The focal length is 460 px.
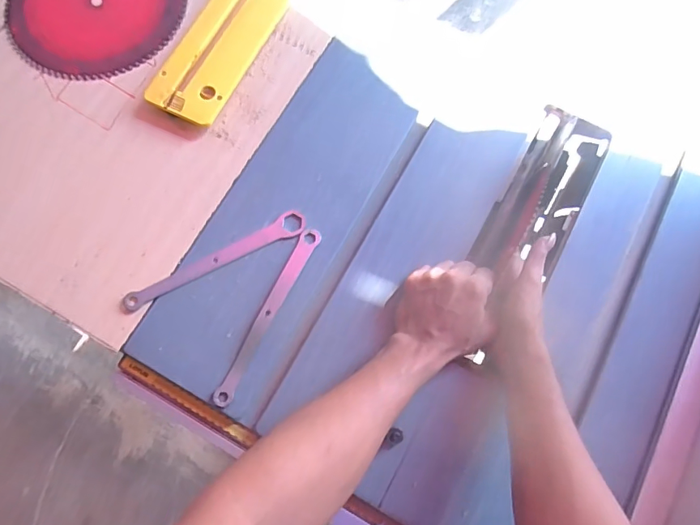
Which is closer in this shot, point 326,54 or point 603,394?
point 603,394

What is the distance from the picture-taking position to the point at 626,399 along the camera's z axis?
49.5cm

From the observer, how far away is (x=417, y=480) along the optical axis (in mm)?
468

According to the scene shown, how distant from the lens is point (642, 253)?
0.55 m

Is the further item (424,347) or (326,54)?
(326,54)

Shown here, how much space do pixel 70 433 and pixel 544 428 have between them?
1.29 m

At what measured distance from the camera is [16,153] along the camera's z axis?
1.856 ft

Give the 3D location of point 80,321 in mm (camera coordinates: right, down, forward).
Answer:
(-300, 65, 508)

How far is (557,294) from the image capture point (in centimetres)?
52.4

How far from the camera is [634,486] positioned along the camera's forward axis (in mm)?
463

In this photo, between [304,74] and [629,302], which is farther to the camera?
[304,74]

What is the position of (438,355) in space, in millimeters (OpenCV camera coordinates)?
(89, 93, 459)

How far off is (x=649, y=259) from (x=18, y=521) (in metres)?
1.48

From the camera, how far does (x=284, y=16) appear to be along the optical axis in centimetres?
62.0

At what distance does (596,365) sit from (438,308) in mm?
196

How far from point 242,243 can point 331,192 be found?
12.2 cm

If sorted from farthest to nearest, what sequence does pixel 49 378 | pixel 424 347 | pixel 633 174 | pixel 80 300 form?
pixel 49 378 → pixel 633 174 → pixel 80 300 → pixel 424 347

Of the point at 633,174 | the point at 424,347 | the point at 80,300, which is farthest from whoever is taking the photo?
the point at 633,174

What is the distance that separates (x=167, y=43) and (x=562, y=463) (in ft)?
2.17

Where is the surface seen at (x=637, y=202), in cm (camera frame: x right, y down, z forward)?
(35.2, -7.3, 56.0)

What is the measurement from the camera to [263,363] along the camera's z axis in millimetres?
498

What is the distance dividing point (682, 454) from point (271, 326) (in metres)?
0.45

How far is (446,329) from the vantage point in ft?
1.52
